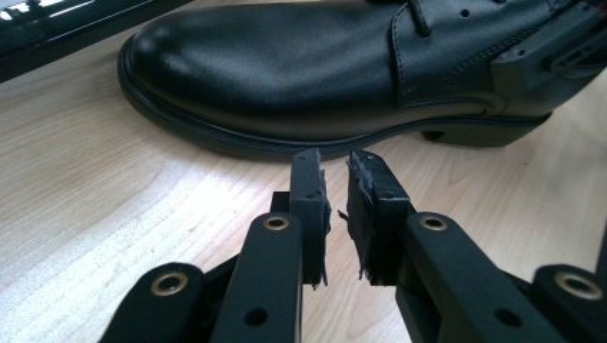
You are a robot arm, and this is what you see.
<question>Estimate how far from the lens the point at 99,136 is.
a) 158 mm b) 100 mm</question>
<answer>a</answer>
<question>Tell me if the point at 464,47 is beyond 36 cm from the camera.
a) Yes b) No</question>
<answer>b</answer>
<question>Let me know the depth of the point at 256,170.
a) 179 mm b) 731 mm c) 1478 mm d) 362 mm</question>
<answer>a</answer>
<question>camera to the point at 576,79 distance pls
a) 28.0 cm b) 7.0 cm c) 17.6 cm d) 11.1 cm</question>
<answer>c</answer>
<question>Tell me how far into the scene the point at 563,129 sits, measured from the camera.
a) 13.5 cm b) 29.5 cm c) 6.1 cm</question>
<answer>b</answer>
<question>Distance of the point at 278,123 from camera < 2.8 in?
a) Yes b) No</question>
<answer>b</answer>
